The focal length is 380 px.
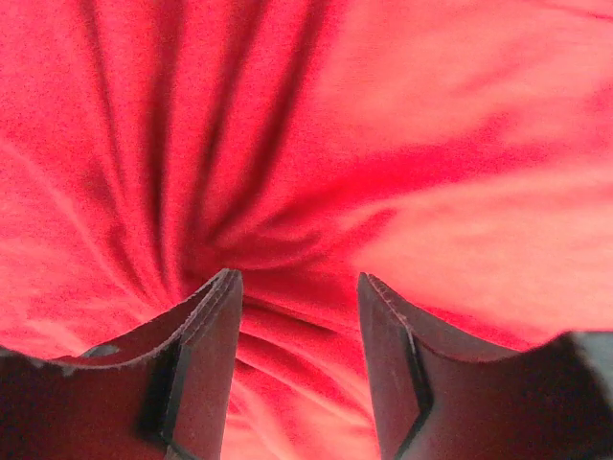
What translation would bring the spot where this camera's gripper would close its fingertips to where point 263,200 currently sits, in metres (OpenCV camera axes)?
(-0.015, -0.031, 0.007)

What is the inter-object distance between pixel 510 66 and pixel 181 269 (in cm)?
15.6

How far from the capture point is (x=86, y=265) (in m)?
0.17

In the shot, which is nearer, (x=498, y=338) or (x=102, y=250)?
(x=102, y=250)

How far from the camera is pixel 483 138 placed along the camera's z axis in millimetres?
148

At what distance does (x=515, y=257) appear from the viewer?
0.17 m

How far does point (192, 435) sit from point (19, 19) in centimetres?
14.6

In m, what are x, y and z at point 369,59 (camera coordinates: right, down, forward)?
(0.022, -0.062, 0.136)

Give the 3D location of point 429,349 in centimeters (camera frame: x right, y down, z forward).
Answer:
(2.3, 2.2, 6.9)

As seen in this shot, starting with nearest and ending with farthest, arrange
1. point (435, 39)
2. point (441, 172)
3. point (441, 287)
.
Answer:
point (435, 39) < point (441, 172) < point (441, 287)

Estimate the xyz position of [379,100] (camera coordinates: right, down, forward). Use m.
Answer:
(0.027, -0.050, 0.141)

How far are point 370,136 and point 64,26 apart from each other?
0.377ft

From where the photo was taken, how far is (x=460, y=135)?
0.15 m

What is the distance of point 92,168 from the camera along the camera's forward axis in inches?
5.85

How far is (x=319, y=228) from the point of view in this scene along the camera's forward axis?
0.533 ft

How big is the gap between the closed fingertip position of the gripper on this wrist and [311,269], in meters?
0.02

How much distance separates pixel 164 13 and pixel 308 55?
0.05 meters

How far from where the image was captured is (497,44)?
0.440 ft

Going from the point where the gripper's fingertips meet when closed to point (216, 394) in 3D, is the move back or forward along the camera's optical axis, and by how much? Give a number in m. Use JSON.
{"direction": "back", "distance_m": 0.048}

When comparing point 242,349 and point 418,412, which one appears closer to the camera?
point 418,412

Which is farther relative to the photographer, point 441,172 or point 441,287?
point 441,287

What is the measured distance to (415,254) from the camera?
0.557 ft

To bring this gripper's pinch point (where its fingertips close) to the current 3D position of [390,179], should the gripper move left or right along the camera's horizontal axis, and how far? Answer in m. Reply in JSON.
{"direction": "right", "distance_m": 0.037}

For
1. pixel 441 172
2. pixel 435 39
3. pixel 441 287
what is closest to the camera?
pixel 435 39

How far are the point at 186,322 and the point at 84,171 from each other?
0.10 metres

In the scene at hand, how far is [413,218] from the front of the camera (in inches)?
6.39
